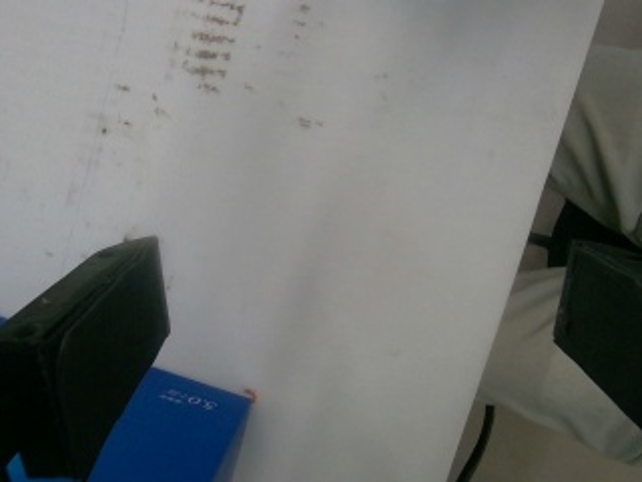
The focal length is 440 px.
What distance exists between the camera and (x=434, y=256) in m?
0.291

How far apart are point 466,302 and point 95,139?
0.901 feet

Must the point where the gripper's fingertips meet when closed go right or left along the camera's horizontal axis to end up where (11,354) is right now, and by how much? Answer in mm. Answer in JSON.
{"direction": "left", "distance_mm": 51}

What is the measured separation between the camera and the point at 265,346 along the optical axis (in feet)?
0.976

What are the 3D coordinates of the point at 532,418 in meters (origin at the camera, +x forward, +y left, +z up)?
(0.446, -0.217, -0.182)

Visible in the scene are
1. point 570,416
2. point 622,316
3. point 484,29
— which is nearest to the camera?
point 622,316

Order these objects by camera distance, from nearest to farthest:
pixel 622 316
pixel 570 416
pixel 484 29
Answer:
pixel 622 316, pixel 484 29, pixel 570 416

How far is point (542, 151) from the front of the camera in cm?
28.5

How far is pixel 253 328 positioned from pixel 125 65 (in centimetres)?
19.8

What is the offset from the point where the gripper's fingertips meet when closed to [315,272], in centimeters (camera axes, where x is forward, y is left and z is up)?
(18.0, 1.2, -1.3)

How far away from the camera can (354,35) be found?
11.24 inches

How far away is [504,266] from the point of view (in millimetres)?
290

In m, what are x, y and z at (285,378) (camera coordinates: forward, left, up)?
(0.298, 0.024, -0.094)

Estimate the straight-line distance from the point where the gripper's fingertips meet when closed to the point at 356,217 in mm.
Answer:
180

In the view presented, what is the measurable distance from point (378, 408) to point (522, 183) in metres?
0.179

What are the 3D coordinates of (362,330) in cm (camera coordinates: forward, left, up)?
(29.5, -2.8, -6.0)

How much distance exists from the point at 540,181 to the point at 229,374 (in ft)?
0.805

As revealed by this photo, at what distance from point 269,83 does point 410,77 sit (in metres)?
0.093

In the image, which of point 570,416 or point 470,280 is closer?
point 470,280

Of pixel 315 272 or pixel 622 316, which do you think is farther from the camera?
pixel 315 272

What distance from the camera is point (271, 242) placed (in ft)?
0.964

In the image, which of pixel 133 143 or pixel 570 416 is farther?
pixel 570 416

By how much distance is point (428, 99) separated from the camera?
0.286 metres

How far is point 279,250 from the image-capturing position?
0.294 metres

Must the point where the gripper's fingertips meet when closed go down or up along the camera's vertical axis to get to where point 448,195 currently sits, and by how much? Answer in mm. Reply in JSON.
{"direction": "up", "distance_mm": 37}

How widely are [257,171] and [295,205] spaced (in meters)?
0.034

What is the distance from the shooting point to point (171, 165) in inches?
11.56
